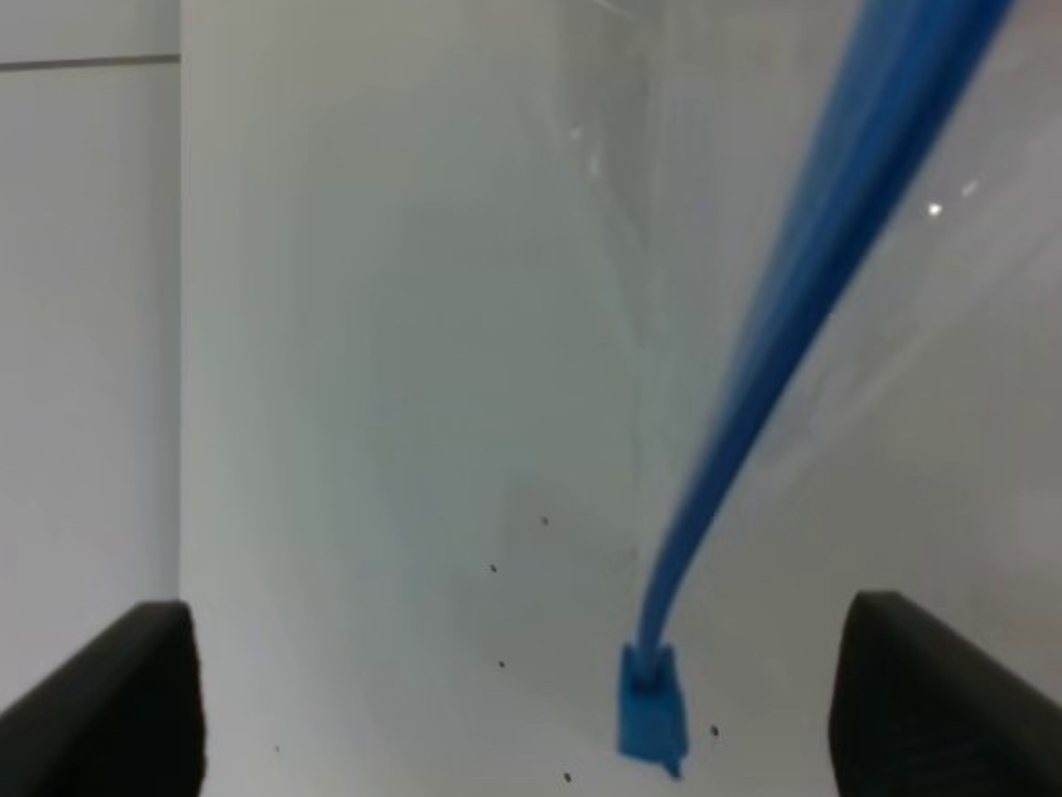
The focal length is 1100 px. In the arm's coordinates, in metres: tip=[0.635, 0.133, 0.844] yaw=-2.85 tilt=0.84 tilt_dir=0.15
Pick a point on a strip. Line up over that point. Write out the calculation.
Strip: at (772, 366)
Spot straight below the gripper: (916, 480)
Error right in the picture ≈ -0.032 m
Error up in the picture ≈ 0.013 m
Picture right, in the arm's axes = (cos(yaw), sin(yaw)) = (cos(-2.85), sin(-2.85)) = (-0.958, -0.287)
Picture up, in the arm's axes = (-sin(yaw), cos(yaw)) = (0.287, -0.958)
Move = error right · picture right + error up · picture up = -0.032 · (-0.958, -0.287) + 0.013 · (0.287, -0.958) = (0.034, -0.003) m
Goal = tip + move = (0.635, 0.133) + (0.034, -0.003) = (0.669, 0.130) m
Distance to move = √(0.034² + (-0.003)²) = 0.034 m
Lined up before moving (within 0.02 m)? 0.034 ≥ 0.02, so no
